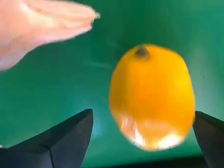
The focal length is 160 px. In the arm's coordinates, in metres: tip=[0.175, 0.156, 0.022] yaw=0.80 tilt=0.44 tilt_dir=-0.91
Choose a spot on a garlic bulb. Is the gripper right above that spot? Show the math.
Garlic bulb: pixel (19, 34)
Going straight down, the gripper lands at: (144, 90)
Offset right in the picture ≈ -0.059 m
Offset up in the picture ≈ 0.058 m
Picture right, in the arm's axes = (cos(yaw), sin(yaw)) = (cos(0.80), sin(0.80)) = (0.697, 0.717)
Picture up, in the arm's axes = (-sin(yaw), cos(yaw)) = (-0.717, 0.697)
Move = offset right × picture right + offset up × picture up = -0.059 × (0.697, 0.717) + 0.058 × (-0.717, 0.697) = (-0.083, -0.002) m
New position = tip + move = (0.175, 0.156) + (-0.083, -0.002) = (0.092, 0.154) m
Distance to move = √((-0.083)² + (-0.002)²) = 0.083 m
Lined up (within 0.02 m)? 0.083 ≥ 0.02, so no
